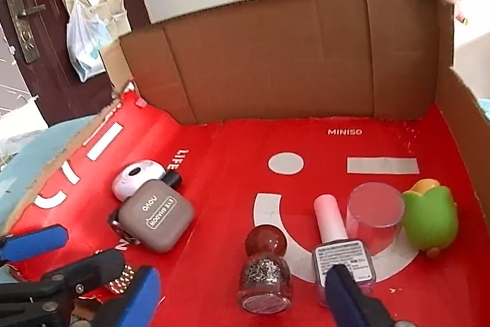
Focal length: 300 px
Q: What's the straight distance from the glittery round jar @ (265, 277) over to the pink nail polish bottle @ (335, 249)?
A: approximately 4.5 centimeters
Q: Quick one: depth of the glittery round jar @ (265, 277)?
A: approximately 15.8 centimeters
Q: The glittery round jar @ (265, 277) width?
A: approximately 2.9 centimeters
